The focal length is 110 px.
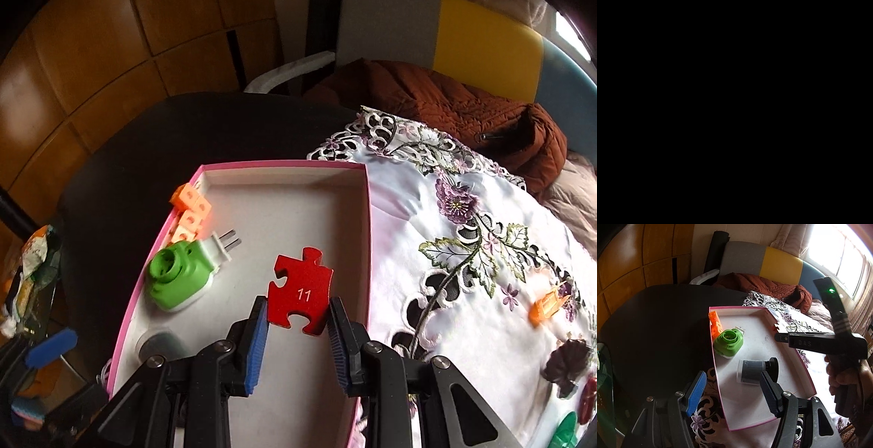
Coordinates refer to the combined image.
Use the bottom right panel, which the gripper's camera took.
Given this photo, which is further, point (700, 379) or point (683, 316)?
point (683, 316)

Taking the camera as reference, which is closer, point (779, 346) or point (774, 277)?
point (779, 346)

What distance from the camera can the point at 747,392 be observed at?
0.178 meters

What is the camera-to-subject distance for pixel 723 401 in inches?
6.38

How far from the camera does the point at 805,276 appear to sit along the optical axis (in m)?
0.672

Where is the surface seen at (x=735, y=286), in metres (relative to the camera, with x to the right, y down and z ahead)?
(0.022, -0.417, 0.681)

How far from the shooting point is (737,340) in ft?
0.686

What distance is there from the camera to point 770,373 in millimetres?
162

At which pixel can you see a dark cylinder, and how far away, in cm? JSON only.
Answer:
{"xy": [752, 369], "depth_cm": 16.3}

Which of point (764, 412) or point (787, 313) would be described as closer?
point (764, 412)

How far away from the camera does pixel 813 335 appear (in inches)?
4.16

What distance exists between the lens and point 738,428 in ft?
0.437

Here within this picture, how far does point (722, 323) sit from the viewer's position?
289 millimetres

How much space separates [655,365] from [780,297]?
74.1 centimetres

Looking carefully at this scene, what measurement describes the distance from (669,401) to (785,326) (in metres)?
0.380

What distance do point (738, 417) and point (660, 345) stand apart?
23.5cm

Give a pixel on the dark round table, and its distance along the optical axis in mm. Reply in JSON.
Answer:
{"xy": [654, 327], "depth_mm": 255}

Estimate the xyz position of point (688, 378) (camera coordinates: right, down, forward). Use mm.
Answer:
(-85, 66, 182)

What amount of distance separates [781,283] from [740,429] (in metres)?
0.964
